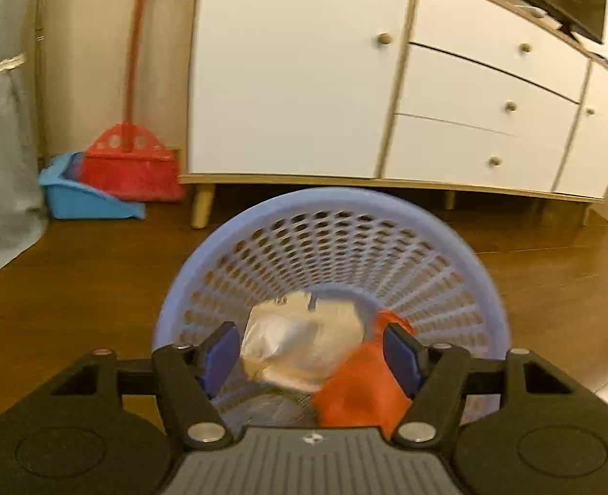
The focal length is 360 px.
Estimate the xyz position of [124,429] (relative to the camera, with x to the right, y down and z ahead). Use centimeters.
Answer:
(-3.5, 3.5, 5.7)

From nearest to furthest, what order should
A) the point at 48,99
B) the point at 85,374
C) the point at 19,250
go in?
the point at 85,374 → the point at 19,250 → the point at 48,99

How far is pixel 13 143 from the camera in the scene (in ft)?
1.64

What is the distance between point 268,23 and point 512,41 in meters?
0.55

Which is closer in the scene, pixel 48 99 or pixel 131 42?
pixel 131 42

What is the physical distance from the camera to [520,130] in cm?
75.2

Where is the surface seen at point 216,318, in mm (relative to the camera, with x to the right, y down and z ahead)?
(-69, 56, 273)

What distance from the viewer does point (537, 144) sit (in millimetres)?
790

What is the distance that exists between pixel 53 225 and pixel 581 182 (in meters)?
1.51

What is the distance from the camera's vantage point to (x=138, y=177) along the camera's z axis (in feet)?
2.47

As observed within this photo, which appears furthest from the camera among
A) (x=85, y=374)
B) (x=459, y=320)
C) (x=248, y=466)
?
(x=459, y=320)

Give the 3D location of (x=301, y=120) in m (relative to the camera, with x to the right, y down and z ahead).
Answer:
(-0.006, -0.230, 0.626)

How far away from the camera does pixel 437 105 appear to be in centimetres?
67.0

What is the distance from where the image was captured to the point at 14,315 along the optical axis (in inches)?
17.11

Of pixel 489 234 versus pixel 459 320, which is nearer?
pixel 459 320

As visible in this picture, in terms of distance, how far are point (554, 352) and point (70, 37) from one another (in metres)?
1.27

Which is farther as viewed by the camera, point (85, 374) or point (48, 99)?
point (48, 99)

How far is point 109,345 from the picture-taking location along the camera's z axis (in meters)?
0.44

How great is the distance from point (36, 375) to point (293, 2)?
2.252 ft

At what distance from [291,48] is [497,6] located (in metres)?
0.47

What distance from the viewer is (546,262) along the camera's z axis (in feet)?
2.60

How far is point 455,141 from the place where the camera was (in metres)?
0.73

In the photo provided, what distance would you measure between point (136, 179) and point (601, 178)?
1.46 metres
